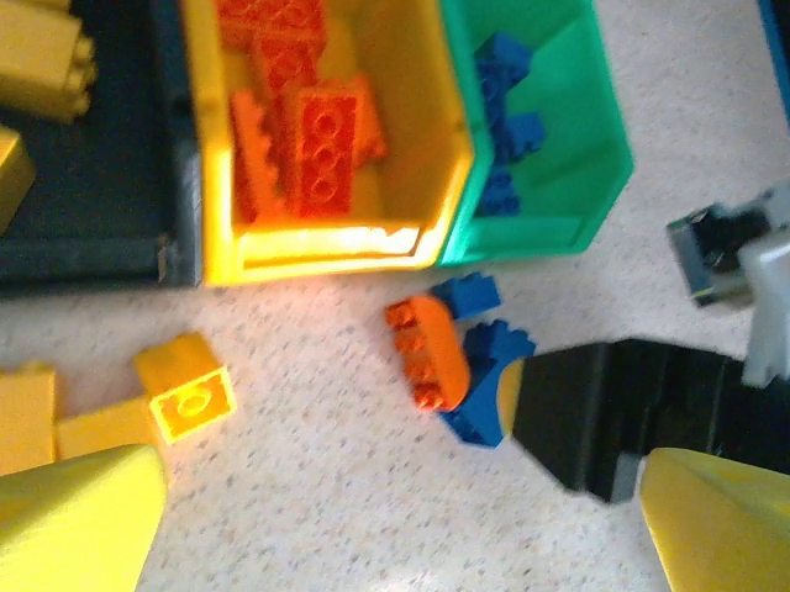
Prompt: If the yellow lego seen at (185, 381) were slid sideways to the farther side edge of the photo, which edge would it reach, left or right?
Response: Right.

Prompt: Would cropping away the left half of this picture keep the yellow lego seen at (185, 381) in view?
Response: No.

